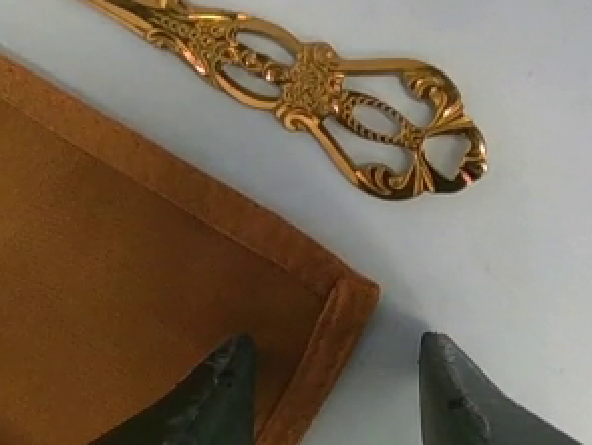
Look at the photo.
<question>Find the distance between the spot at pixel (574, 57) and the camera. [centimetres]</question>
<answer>roughly 14.0 centimetres</answer>
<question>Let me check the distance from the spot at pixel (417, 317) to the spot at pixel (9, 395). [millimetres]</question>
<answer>roughly 84 millimetres</answer>
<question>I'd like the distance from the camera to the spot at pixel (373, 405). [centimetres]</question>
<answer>roughly 15.5 centimetres</answer>
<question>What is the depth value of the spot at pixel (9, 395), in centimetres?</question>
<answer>roughly 16.1 centimetres</answer>
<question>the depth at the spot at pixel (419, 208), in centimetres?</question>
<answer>roughly 14.8 centimetres</answer>
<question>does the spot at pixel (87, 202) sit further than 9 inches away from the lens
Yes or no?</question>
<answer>no</answer>
